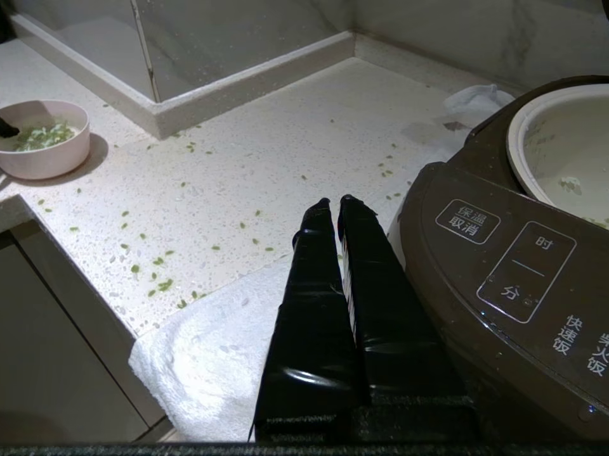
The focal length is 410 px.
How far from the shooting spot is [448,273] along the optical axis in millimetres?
152

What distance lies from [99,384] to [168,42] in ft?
2.049

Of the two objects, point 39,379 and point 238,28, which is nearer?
point 238,28

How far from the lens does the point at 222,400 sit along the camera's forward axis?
0.985 feet

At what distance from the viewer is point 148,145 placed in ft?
1.776

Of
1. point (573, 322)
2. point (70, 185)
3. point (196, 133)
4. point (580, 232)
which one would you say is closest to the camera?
point (573, 322)

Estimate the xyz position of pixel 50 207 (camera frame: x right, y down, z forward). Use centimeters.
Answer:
(-28.3, -2.2, 45.5)

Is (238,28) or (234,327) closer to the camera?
(234,327)

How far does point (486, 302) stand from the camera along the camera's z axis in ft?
0.463

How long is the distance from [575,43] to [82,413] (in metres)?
1.009

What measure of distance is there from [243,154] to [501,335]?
444mm

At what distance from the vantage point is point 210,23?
0.536 metres

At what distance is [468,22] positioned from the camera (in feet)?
2.002

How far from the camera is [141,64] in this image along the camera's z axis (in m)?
0.510

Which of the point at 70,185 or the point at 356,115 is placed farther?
the point at 356,115

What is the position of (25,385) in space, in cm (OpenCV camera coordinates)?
(-43.7, 24.7, 63.9)

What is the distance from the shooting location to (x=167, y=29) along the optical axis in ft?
1.631

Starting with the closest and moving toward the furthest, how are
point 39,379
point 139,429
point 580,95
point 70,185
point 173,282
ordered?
point 580,95
point 173,282
point 70,185
point 39,379
point 139,429

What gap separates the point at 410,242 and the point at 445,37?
59.6cm

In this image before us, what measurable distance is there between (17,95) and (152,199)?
356mm

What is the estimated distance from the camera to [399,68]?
2.319 feet

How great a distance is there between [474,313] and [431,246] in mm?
32

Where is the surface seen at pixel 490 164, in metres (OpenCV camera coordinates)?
(0.115, -0.039, 0.253)
